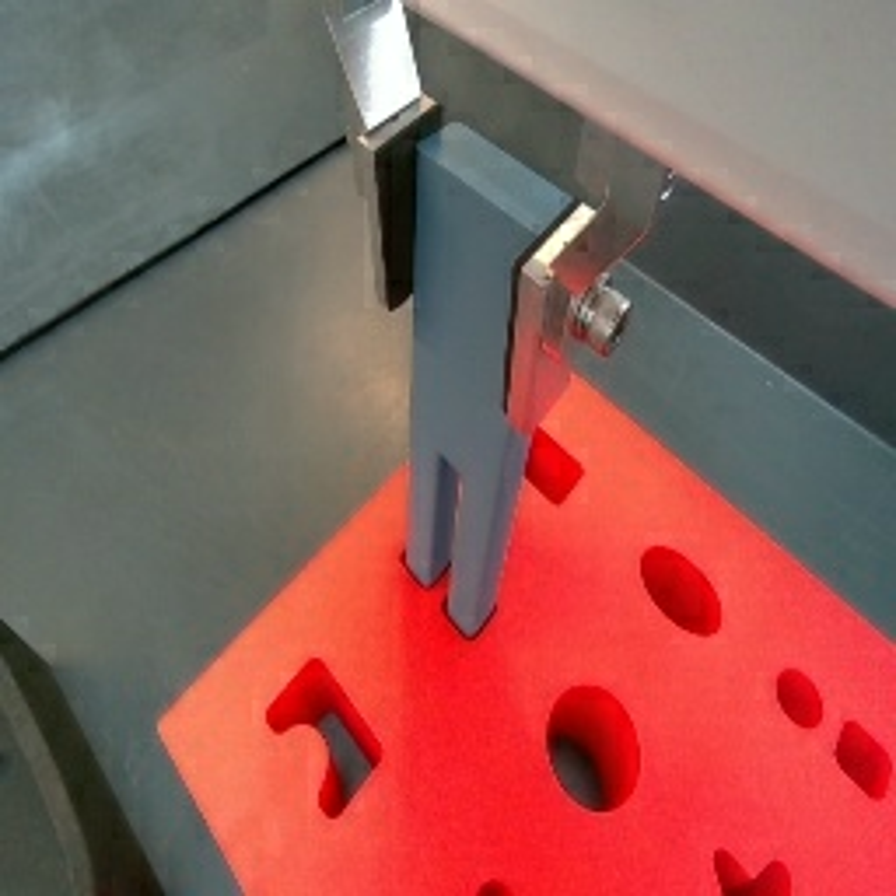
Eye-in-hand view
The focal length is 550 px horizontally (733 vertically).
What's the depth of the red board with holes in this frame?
0.213m
